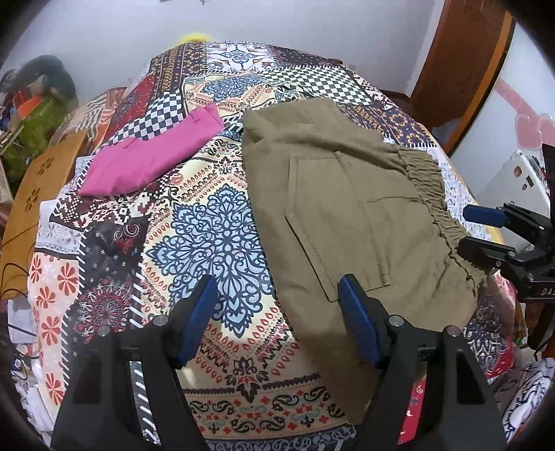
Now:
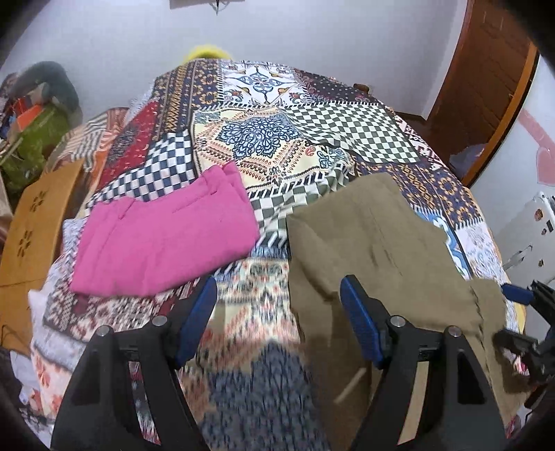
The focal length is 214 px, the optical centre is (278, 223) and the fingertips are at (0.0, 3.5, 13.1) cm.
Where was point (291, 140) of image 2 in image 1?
[255, 85]
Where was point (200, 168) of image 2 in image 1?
[188, 112]
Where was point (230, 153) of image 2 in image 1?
[211, 100]
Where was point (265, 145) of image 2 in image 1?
[237, 91]
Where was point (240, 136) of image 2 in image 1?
[218, 88]
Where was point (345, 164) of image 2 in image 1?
[295, 96]
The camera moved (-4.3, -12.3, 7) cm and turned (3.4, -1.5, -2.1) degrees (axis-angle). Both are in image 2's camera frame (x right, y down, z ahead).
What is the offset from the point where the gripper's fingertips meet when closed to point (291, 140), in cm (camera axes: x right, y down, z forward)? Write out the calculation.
In image 1: (255, 85)
Lens distortion: too large to triangulate
Depth by eye ≈ 28.9 cm
Right of the camera ≈ 1.9 cm
Down from the camera ≈ -11.9 cm
From the fingertips = (right, down, depth) - fingertips = (1.9, -11.9, 28.9) - (0.0, 3.5, 13.1) = (1.9, -15.4, 15.8) cm
Between the fingers? no
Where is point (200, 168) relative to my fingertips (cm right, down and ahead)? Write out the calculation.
In image 1: (188, 112)
Lens distortion: too large to triangulate
Depth by eye ≈ 30.8 cm
Right of the camera ≈ -12.1 cm
Down from the camera ≈ -8.6 cm
From the fingertips = (right, down, depth) - fingertips = (-12.1, -8.6, 30.8) - (0.0, 3.5, 13.1) = (-12.1, -12.1, 17.7) cm
Between the fingers? no
